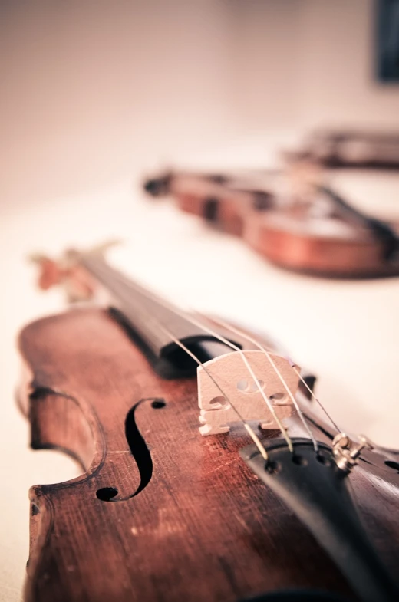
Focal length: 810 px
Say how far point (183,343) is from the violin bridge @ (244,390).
2.6 inches

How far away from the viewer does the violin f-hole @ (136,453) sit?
12.4 inches

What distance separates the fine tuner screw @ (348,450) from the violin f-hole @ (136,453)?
3.3 inches

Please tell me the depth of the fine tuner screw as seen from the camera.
11.2 inches

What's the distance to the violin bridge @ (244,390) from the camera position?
12.1 inches

